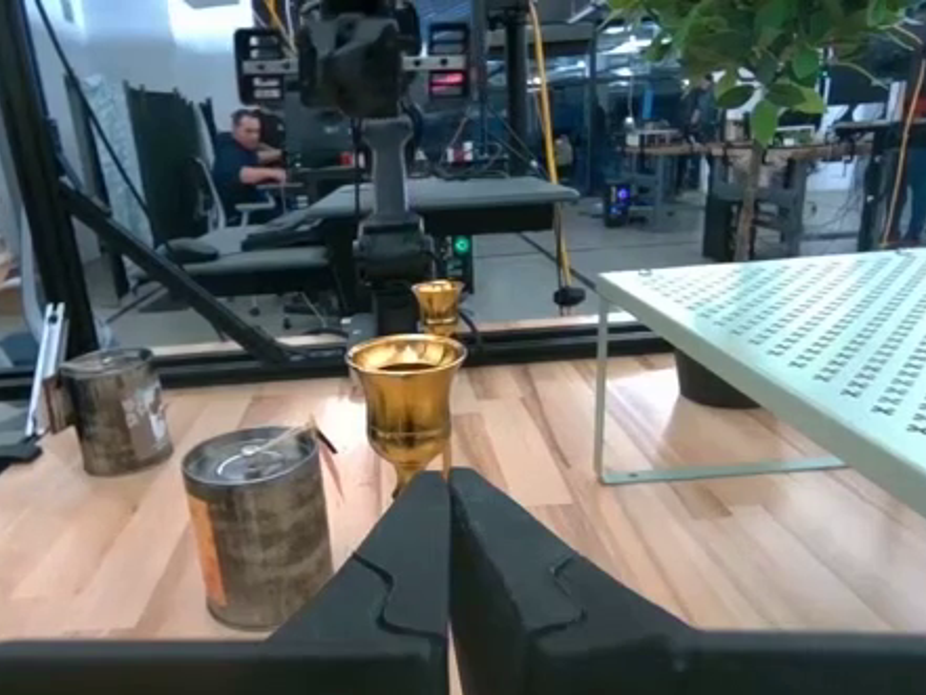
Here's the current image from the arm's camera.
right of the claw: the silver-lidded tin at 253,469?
nope
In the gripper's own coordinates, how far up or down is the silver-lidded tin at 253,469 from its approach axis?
down: 10.9 cm
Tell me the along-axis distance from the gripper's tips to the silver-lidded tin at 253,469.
21.7 cm
